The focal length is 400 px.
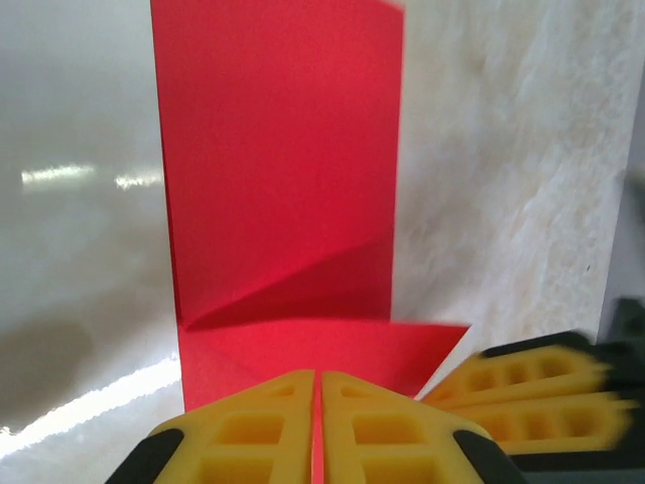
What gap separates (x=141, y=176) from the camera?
0.096m

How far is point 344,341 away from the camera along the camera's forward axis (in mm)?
160

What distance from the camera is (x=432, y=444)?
0.060 m

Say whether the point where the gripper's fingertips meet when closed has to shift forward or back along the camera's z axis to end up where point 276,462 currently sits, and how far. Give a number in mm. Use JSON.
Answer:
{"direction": "back", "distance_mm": 37}

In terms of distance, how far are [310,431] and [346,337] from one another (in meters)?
0.095

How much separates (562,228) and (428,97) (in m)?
0.237

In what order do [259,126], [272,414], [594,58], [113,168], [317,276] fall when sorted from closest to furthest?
[272,414]
[113,168]
[259,126]
[317,276]
[594,58]

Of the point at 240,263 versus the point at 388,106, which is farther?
the point at 388,106

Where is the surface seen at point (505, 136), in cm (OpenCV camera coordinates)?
(10.9, -6.3, 22.8)

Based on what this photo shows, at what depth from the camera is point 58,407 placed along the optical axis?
0.092m

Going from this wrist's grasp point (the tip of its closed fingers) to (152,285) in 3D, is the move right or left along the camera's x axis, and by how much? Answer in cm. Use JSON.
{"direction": "left", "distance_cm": 4.3}

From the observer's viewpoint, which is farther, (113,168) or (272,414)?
(113,168)

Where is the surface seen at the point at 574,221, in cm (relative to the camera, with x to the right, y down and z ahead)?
(23.7, -2.2, 35.9)

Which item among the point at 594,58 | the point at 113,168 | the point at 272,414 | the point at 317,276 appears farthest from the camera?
the point at 594,58

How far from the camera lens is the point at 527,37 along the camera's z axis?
0.226 metres

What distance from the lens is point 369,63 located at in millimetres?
142

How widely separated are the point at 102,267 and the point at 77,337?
1.7 centimetres

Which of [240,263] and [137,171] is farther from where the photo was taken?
[240,263]

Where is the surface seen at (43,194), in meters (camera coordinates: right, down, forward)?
(-0.057, -0.011, 0.083)

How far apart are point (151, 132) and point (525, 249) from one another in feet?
0.881

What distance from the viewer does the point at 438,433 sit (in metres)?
0.063

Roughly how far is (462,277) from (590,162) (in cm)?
23.7

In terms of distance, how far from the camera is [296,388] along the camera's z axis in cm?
8.0

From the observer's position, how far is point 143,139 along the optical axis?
9.4cm

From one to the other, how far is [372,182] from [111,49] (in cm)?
9.7

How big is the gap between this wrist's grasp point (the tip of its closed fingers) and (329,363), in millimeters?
63

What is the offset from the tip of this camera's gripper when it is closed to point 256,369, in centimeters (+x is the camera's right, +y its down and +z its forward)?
(-2.1, 0.7, 3.7)
